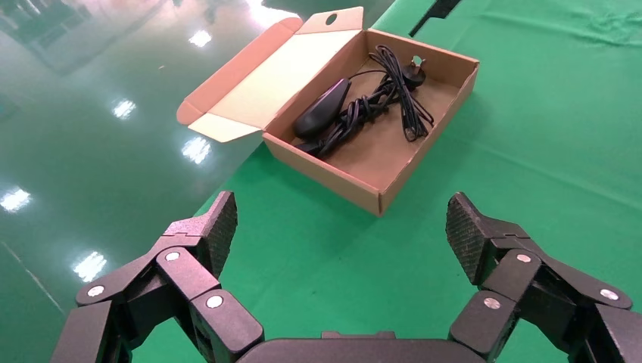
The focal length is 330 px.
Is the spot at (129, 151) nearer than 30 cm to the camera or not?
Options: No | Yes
No
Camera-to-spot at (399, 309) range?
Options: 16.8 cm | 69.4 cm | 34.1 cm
34.1 cm
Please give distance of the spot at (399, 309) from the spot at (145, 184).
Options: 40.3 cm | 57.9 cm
40.3 cm
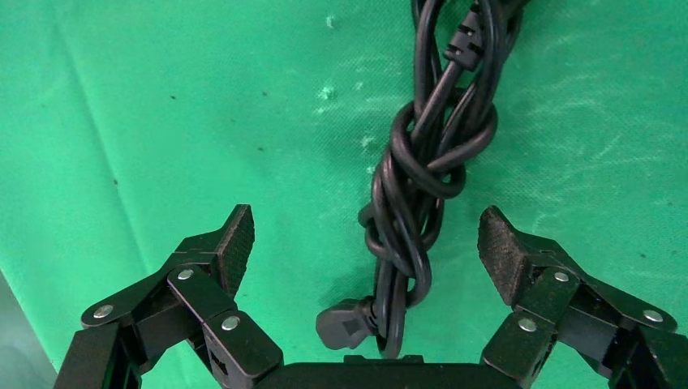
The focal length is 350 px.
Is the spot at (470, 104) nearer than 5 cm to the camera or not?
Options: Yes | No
No
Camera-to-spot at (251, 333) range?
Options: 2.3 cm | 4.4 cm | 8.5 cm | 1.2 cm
8.5 cm
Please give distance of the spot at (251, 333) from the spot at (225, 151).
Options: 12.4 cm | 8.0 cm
12.4 cm
